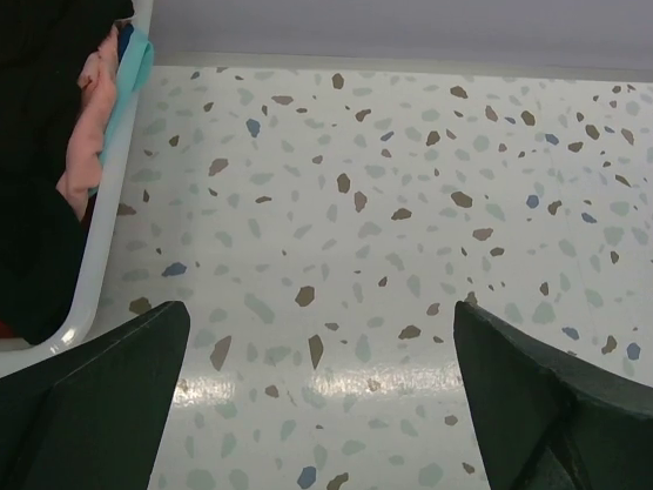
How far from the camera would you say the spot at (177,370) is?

Approximately 0.142 m

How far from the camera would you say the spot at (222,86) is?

Approximately 0.455 m

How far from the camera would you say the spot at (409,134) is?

Approximately 0.450 m

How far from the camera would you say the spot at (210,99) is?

Approximately 0.448 m

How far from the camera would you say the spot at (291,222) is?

Approximately 0.407 m

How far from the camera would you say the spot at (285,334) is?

Approximately 0.371 m

